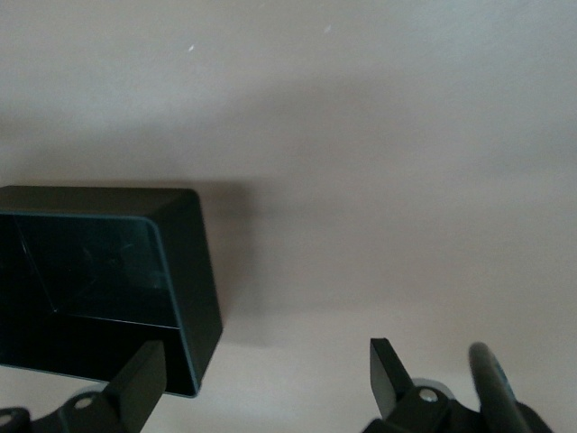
Input: In which direction and by how much should the end effector translate sideways to align with the black box at pixel 106,271, in cm? Positive means right.
Output: -22.9
Input: If we only count the gripper's forward direction, how far is the black box at pixel 106,271 from the fingertips, in cm?
Output: 29.3
